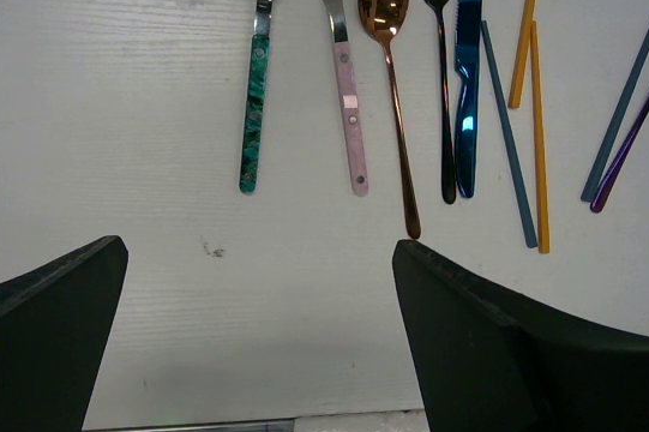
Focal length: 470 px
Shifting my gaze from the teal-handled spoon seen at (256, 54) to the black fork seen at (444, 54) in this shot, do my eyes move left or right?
right
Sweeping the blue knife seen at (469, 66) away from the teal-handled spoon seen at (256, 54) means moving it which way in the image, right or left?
right
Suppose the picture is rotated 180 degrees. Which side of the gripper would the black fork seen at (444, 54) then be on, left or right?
left
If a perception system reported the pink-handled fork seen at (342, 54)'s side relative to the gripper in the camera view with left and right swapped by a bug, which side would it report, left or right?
left
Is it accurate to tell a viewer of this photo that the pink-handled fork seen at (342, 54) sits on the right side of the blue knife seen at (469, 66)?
no
